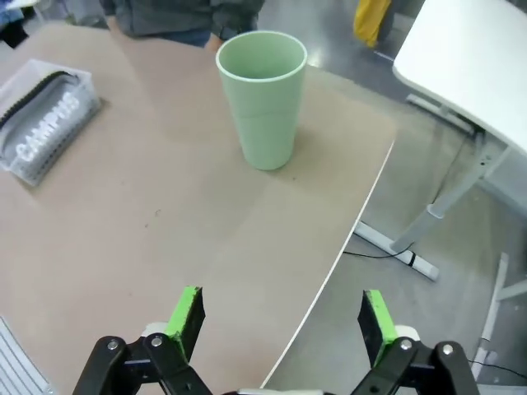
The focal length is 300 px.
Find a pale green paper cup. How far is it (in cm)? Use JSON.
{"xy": [264, 99], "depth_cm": 26.1}
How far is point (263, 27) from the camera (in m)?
1.941
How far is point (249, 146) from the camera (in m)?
0.343
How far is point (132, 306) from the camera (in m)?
0.314
